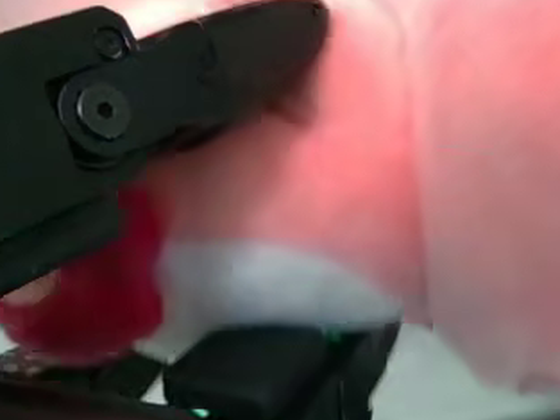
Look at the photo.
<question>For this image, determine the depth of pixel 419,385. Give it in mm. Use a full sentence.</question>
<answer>In this image, the depth of pixel 419,385 is roughly 367 millimetres.</answer>
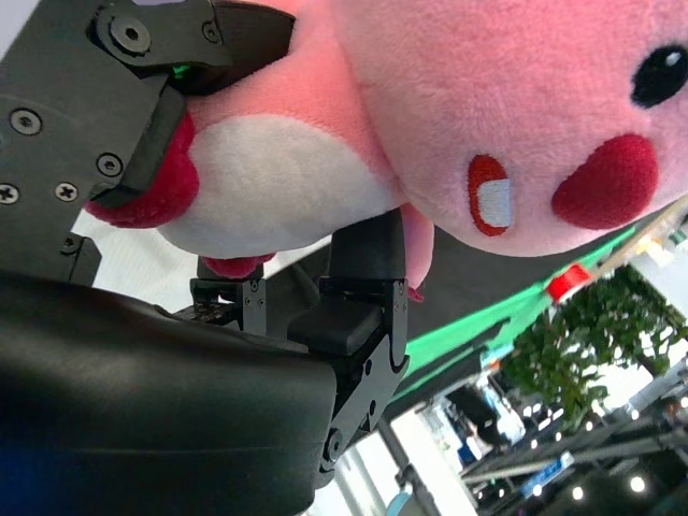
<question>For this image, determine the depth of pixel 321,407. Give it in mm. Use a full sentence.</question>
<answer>In this image, the depth of pixel 321,407 is roughly 81 millimetres.</answer>
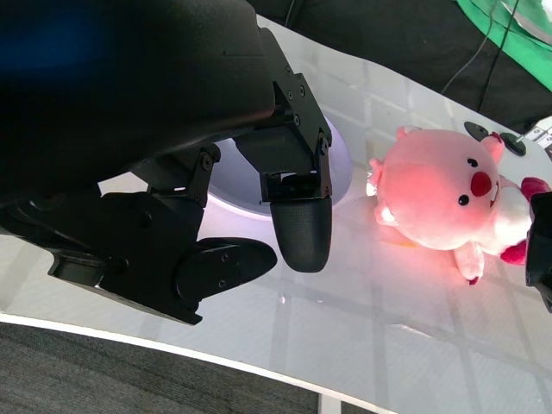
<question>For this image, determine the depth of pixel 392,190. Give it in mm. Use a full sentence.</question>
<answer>In this image, the depth of pixel 392,190 is roughly 309 millimetres.</answer>
